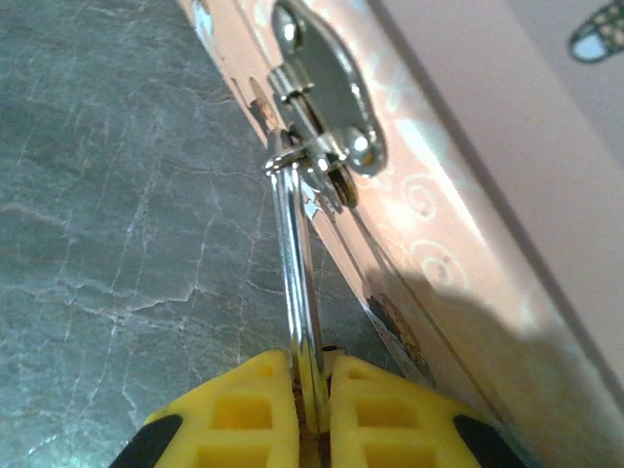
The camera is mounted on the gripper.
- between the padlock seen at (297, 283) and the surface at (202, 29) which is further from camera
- The surface at (202, 29).
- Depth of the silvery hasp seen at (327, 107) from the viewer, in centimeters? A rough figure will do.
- 6cm.
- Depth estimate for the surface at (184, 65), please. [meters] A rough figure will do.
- 0.12m.
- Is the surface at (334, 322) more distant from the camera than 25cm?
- No.
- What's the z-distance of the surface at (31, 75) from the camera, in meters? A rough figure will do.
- 0.11m.
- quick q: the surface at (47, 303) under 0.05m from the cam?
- No.
